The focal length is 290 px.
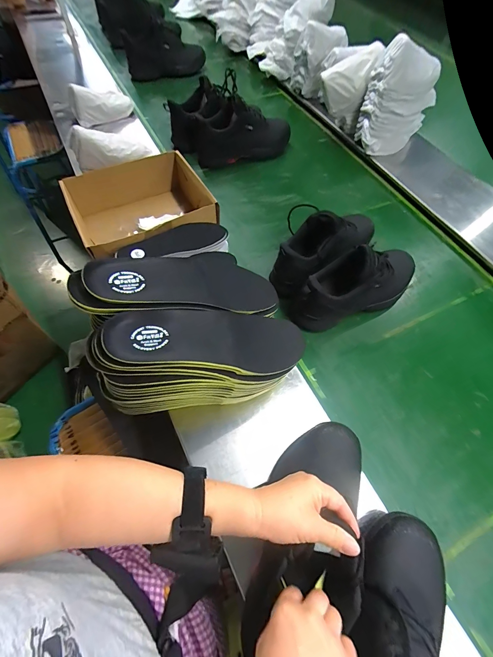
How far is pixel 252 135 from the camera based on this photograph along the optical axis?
2.603 feet

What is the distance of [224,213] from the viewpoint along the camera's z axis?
0.762 meters

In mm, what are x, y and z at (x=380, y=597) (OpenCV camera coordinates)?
(146, 294, 318)

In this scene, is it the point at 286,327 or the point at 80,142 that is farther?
the point at 80,142

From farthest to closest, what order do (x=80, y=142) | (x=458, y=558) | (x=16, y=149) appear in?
1. (x=16, y=149)
2. (x=80, y=142)
3. (x=458, y=558)

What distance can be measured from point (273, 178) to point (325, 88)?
10.74 inches

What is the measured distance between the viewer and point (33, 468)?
0.797ft

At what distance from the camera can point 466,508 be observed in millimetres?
458

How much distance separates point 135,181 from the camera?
69.6 centimetres

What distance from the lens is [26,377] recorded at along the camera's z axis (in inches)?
44.46

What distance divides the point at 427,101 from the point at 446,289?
528mm

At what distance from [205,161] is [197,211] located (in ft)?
1.168

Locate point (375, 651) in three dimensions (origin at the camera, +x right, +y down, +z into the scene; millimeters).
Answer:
(127, 317, 286)

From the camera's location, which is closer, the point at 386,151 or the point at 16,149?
the point at 386,151

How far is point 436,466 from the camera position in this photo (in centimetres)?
47.7

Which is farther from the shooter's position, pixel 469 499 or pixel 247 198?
pixel 247 198

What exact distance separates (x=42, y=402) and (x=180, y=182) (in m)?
1.011

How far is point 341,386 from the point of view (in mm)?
547

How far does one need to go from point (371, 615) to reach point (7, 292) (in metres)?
1.248

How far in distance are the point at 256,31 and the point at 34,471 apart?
1.535 metres

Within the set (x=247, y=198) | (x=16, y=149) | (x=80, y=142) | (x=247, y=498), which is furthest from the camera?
(x=16, y=149)

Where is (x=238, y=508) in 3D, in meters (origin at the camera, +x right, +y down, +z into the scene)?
(-0.007, 0.172, 0.278)

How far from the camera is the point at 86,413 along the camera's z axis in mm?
695
